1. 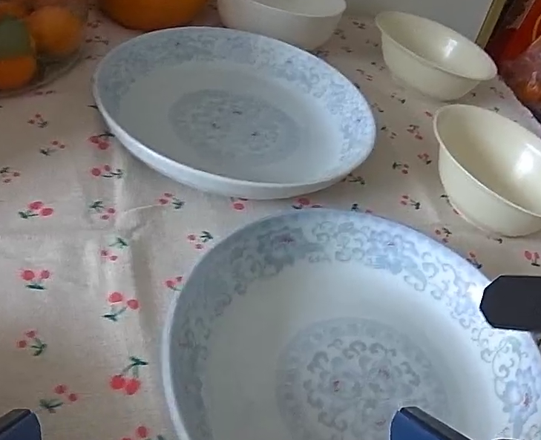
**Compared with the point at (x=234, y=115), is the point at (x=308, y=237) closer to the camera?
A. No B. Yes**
B.

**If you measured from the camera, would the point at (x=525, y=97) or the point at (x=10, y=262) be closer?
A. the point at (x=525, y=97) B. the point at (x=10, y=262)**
B.

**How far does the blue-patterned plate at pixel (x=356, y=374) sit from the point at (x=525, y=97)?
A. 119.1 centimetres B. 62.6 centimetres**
B.

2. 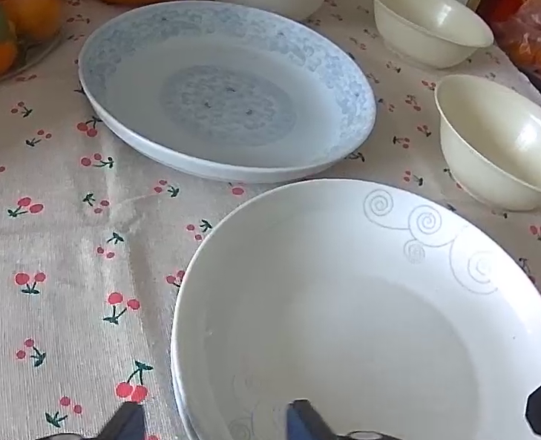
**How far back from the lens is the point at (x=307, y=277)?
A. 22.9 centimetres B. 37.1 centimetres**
A.

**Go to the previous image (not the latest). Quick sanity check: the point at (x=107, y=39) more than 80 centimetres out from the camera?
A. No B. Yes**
A.

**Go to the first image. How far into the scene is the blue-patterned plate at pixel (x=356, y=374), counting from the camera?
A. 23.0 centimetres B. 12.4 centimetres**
A.

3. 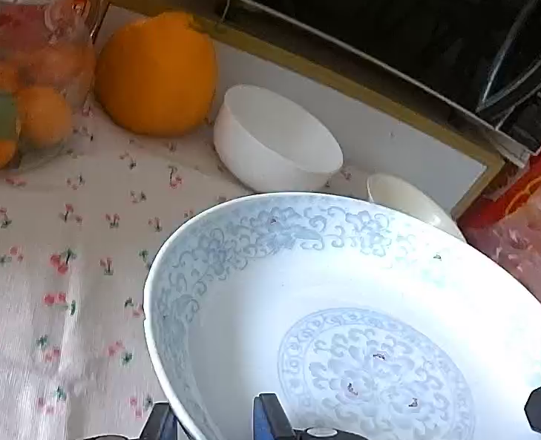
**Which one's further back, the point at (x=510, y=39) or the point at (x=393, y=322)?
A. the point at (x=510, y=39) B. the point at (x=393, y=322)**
A.

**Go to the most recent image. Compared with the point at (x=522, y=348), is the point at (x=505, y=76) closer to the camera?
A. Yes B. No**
B.

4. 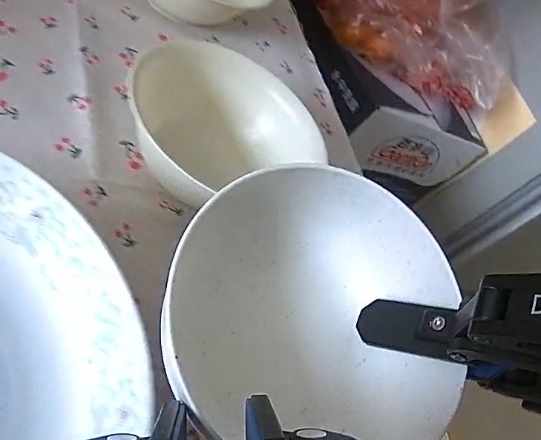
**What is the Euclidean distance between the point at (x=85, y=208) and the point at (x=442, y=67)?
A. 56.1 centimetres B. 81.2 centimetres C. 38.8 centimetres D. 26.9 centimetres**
A.

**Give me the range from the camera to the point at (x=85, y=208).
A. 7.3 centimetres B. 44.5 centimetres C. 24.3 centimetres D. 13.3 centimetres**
C.

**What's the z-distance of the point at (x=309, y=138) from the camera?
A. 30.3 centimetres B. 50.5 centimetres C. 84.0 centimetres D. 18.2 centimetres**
A.

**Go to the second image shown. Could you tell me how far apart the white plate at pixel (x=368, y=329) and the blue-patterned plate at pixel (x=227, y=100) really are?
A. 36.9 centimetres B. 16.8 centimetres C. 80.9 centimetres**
B.

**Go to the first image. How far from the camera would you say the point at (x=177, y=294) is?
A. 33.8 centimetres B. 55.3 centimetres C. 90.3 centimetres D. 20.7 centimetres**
D.

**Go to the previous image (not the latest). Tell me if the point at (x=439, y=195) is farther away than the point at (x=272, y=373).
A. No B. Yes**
B.

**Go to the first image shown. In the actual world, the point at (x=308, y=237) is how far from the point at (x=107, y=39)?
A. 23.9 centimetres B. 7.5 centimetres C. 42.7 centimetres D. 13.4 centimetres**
A.

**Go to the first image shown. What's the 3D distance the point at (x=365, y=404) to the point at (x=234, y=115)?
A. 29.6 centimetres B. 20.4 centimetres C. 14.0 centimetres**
B.

